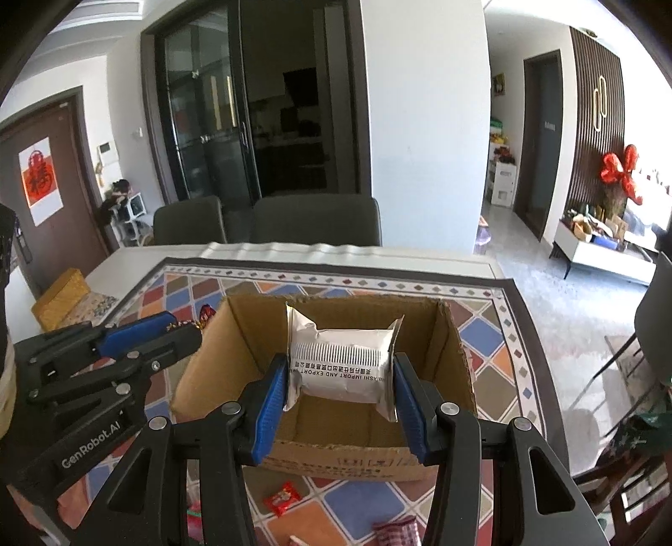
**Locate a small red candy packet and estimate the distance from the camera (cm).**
(282, 498), 20 centimetres

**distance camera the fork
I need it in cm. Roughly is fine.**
No fork in view, so I can't say.

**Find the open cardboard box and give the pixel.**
(456, 361)

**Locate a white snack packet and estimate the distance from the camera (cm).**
(342, 357), 10 centimetres

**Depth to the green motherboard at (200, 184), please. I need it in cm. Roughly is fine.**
I can't tell, because I don't see any green motherboard.

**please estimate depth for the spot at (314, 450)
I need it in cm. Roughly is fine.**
That's 14 centimetres.

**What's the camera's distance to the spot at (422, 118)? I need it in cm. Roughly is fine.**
Close to 98 centimetres.

